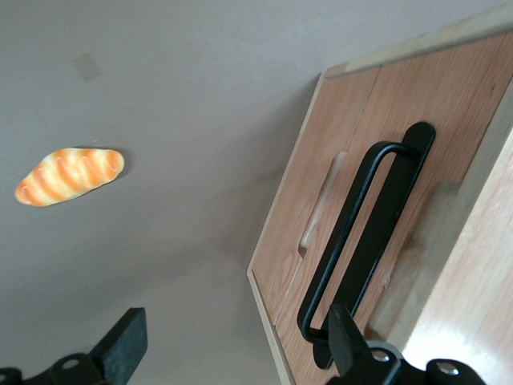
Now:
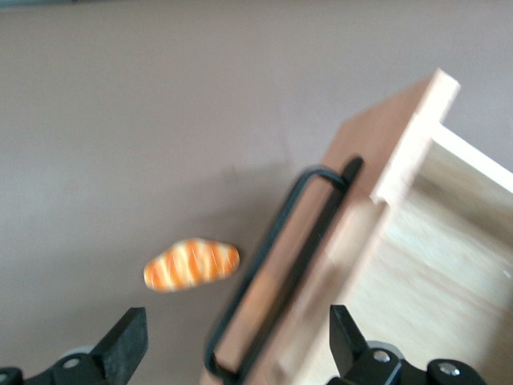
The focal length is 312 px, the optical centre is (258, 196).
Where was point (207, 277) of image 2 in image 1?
[86, 183]
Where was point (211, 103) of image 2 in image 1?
out of view
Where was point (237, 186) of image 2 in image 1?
[99, 78]
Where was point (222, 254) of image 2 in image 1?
[99, 160]
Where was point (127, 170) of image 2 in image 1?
out of view
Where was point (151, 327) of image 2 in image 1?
[49, 246]
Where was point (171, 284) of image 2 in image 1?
[47, 197]
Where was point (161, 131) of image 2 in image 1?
out of view
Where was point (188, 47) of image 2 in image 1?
out of view
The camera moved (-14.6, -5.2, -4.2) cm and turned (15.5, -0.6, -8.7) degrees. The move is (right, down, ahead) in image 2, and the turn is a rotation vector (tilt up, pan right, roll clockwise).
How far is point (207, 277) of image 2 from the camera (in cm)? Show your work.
Same point in image 1: (86, 183)
Lens distortion: small
With the camera's turn undone = (86, 183) rotated by (-15.5, 0.6, 8.7) degrees = (85, 242)
Disparity in x = 85 - 207 = -122 px
Pixels from centre = 85 - 258 = -173 px
Depth = (focal length * move right - pixels from centre * move ahead) / disparity = (312 * (-14.6) - (-173) * (-4.2)) / (-122) = (-4555.2 - 726.6) / (-122) = -5281.8 / (-122) = 43.3 cm
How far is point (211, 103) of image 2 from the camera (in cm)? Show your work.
Same point in image 1: out of view, so can't triangulate
Depth ~ 44.8 cm
